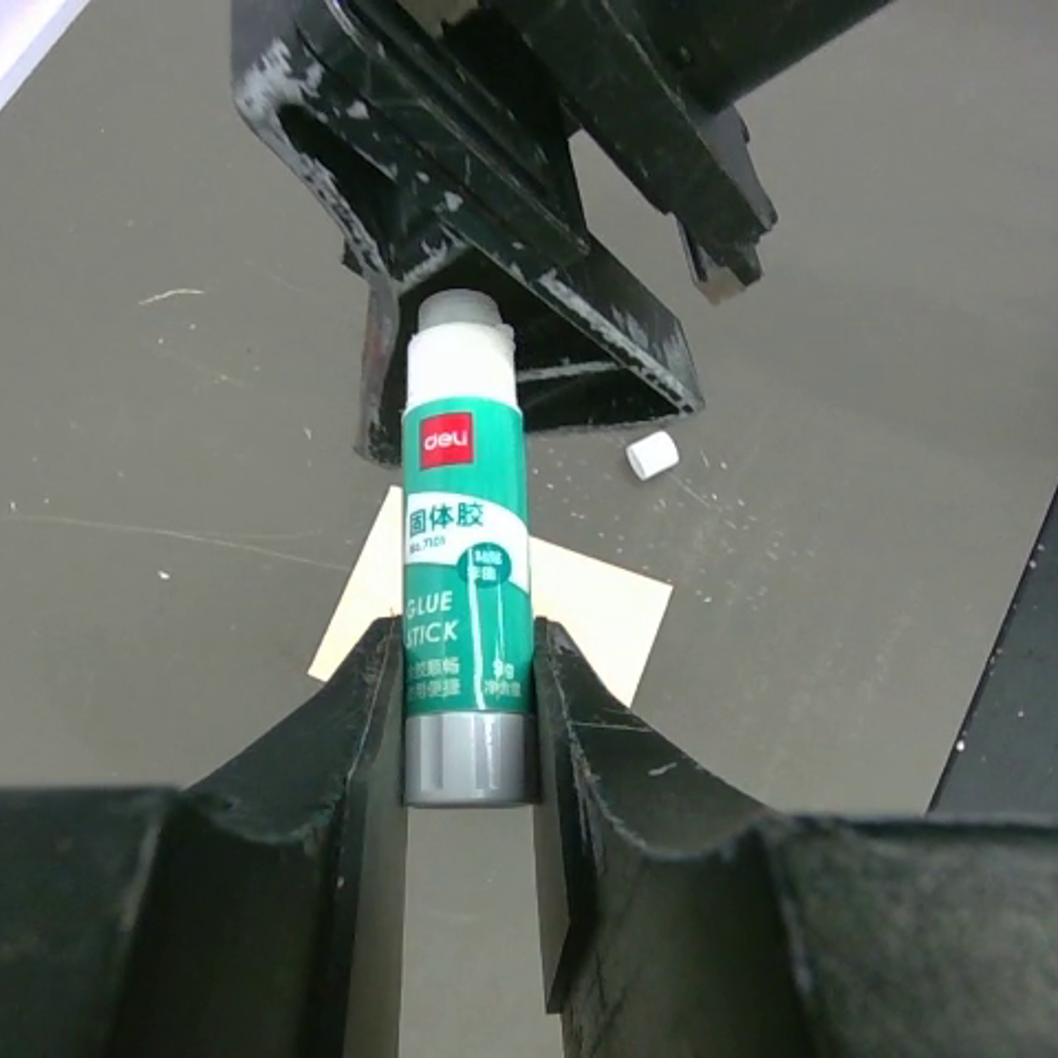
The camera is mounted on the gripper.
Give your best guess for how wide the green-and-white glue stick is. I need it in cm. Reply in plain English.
The real width of the green-and-white glue stick is roughly 1.9 cm.
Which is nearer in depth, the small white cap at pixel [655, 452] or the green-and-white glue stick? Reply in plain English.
Of the small white cap at pixel [655, 452] and the green-and-white glue stick, nearest the camera position is the green-and-white glue stick.
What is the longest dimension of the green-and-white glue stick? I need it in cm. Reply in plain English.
The physical length of the green-and-white glue stick comes to roughly 8.2 cm.
